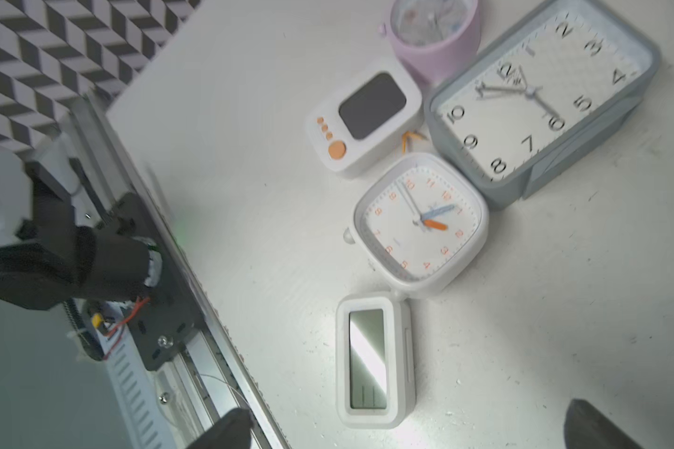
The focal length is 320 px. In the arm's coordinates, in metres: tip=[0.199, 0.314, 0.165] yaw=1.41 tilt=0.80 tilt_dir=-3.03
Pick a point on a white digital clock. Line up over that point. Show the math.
White digital clock: at (374, 359)
Going straight down, the gripper lands at: (429, 373)
Gap right in the picture: about -0.038 m
Gap up in the picture: about 0.009 m
Picture right, in the arm's axes = (cos(yaw), sin(yaw)) = (cos(1.41), sin(1.41)) = (0.160, 0.987)
Picture up, in the arm's axes = (-sin(yaw), cos(yaw)) = (-0.987, 0.160)
Move = gap right * picture right + gap up * picture up = -0.038 * (0.160, 0.987) + 0.009 * (-0.987, 0.160) = (-0.015, -0.036) m
Target = tip + move = (0.199, 0.314) + (-0.015, -0.036) = (0.184, 0.278) m
Distance to move = sqrt((-0.015)^2 + (-0.036)^2) = 0.039 m
Lined up to begin with (within 0.02 m)? 0.039 >= 0.02, so no
